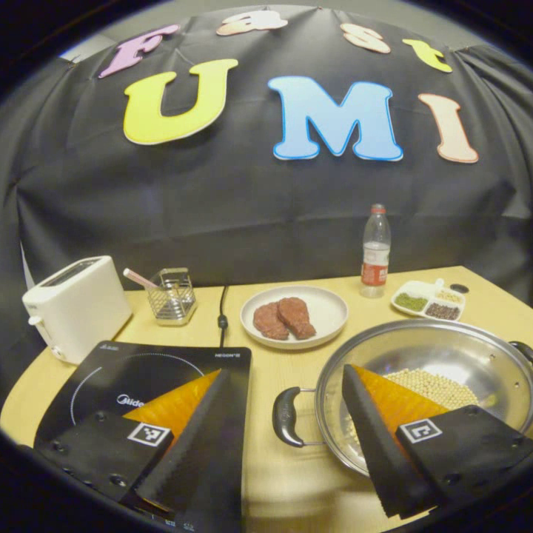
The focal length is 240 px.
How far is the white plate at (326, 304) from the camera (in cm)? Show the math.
True span ~ 21.4 cm
Edge pixels: (240, 317), (346, 317)
Span in the image = 346 - 240 = 106 px
Depth = focal length * true span / span in the image = 240 * 21.4 / 106 = 48.5 cm
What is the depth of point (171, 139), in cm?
47.0
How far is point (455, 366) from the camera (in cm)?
24.5
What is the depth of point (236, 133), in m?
0.494
